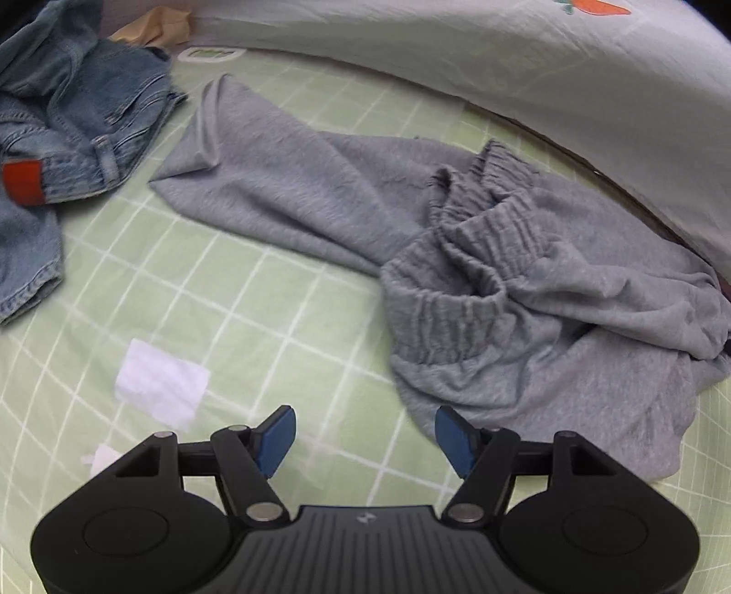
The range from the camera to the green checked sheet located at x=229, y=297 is 19 centimeters.
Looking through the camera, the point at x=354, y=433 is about 18 centimeters away.
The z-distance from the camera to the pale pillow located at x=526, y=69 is 23 centimeters.
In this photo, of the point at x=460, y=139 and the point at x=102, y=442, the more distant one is the point at x=460, y=139.
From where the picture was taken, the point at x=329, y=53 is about 29 centimeters away.
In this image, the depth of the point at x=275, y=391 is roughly 18 centimeters.
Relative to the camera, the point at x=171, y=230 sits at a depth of 20 centimeters.
